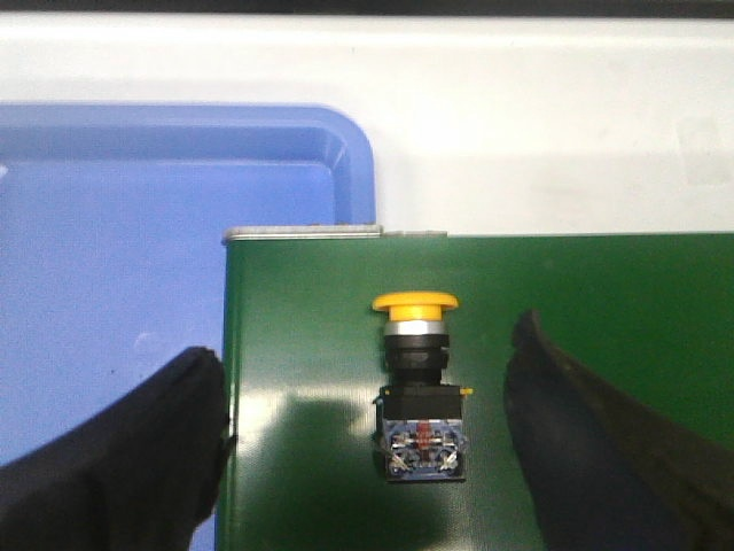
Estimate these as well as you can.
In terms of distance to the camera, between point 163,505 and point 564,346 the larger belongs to point 564,346.
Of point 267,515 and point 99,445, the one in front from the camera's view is point 99,445.
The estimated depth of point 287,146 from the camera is 0.35 m.
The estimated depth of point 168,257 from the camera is 0.34 m.
